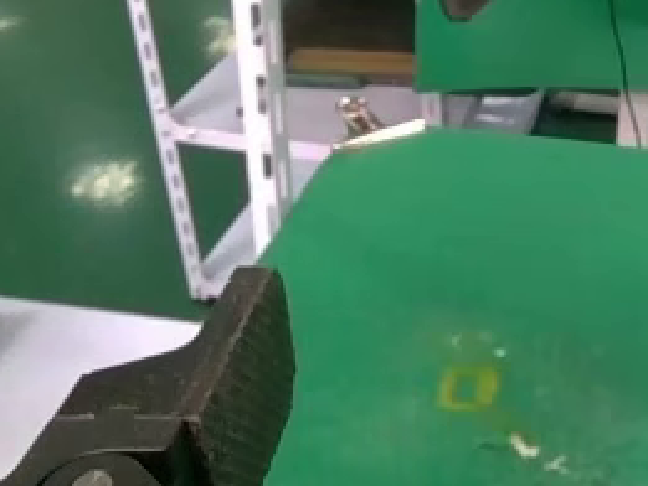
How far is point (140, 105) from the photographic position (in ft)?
8.313

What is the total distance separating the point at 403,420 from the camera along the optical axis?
22.48 inches

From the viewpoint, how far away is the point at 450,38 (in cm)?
137.3

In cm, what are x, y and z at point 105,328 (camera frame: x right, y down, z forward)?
(-15.4, 6.3, 85.0)

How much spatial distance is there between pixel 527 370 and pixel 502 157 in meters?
0.229

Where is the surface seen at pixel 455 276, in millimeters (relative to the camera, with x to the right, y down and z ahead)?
(83, 21, 669)

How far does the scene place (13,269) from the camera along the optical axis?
2042 mm

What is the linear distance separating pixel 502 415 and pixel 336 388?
9.2 cm

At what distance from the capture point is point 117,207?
2188mm

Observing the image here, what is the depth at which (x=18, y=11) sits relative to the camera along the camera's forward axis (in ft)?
9.931

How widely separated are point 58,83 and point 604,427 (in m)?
2.271

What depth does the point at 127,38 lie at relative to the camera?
2.833 m

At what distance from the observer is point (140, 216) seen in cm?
215.0

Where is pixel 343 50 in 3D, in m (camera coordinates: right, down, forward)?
(0.043, -0.334, 1.908)

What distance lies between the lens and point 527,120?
6.741 feet
